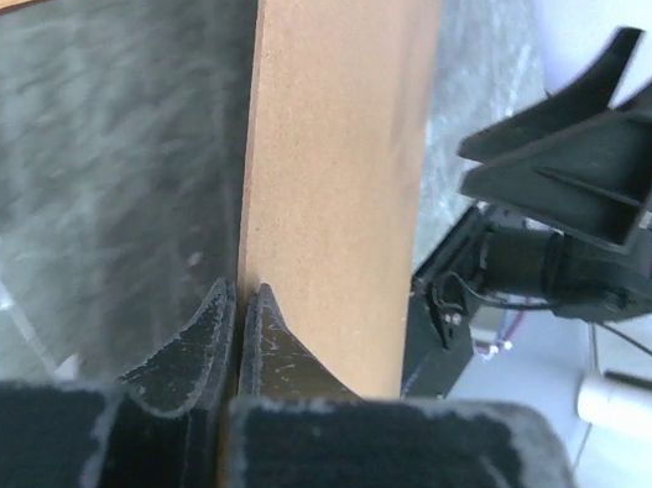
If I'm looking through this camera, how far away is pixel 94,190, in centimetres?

I'd estimate 22.2cm.

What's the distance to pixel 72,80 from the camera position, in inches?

Close to 8.3in.

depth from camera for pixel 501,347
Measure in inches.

Around 22.5in.

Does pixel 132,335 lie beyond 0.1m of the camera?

yes

